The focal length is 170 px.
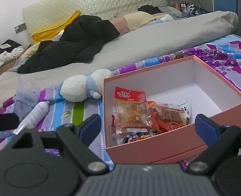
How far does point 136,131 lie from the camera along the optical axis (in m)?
0.446

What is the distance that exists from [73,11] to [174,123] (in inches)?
73.85

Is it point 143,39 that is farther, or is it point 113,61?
point 143,39

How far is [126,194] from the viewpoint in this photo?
4.7 cm

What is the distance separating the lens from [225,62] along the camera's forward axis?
63.2cm

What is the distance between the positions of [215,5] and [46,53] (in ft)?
6.173

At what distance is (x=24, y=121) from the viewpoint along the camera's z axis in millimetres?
612

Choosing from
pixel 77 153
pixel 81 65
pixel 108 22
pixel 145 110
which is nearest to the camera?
pixel 77 153

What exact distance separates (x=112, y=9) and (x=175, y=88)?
1.632 m

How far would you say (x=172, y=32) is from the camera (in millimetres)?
950

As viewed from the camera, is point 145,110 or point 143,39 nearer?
point 145,110

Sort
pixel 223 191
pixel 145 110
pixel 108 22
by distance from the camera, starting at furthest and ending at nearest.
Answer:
pixel 108 22 → pixel 145 110 → pixel 223 191

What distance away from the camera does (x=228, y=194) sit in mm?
39

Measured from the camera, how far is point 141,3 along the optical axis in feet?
6.188

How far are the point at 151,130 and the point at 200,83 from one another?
28.0cm

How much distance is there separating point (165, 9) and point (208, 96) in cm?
140.7

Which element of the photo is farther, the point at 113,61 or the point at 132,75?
the point at 113,61

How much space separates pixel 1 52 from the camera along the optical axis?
5.459ft

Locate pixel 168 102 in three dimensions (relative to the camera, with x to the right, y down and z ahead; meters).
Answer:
(0.164, 0.018, 0.580)

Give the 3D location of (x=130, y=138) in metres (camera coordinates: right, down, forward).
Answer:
(0.024, 0.105, 0.436)

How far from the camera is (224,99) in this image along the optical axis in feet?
1.427

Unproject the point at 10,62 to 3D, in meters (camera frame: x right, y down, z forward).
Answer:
(-1.267, -0.344, 1.659)

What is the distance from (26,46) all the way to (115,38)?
56.96 inches
